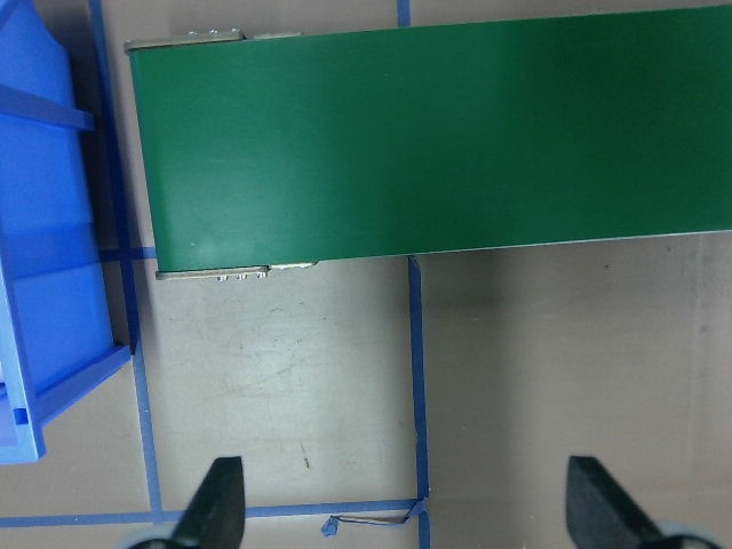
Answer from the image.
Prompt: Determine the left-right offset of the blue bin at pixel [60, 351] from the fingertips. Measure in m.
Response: My estimate is 0.229 metres left.

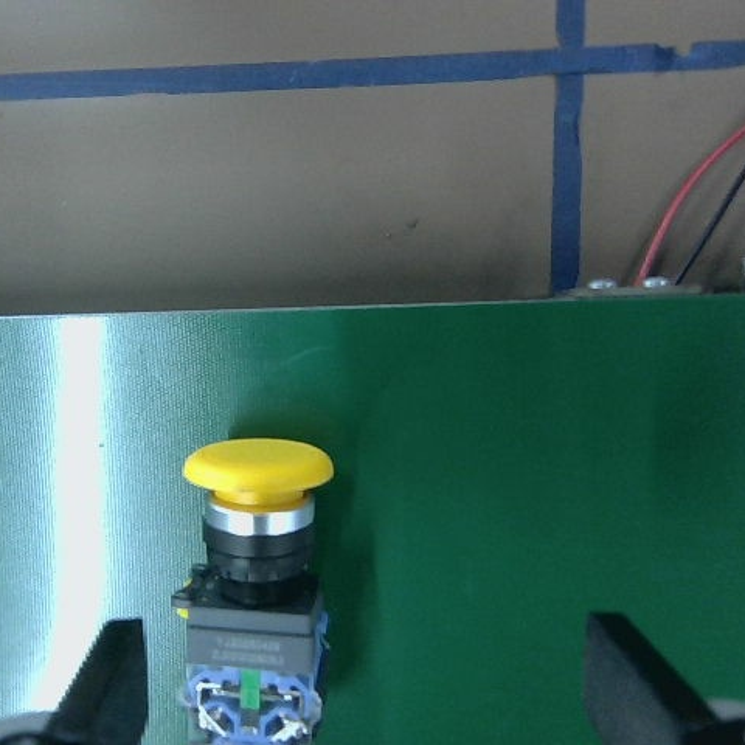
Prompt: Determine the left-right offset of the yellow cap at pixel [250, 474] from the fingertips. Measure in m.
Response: My estimate is 0.027 metres left.

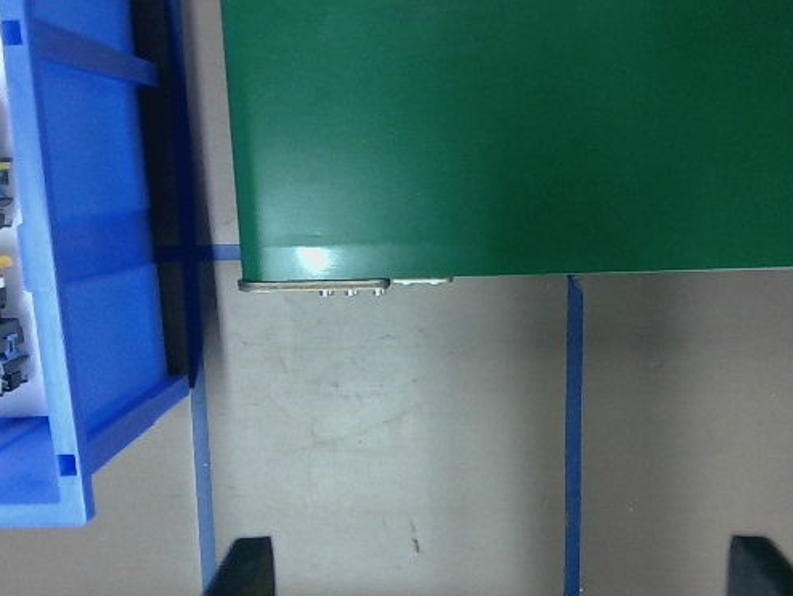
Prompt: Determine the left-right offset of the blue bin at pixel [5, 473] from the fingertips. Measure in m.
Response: My estimate is 0.238 metres left.

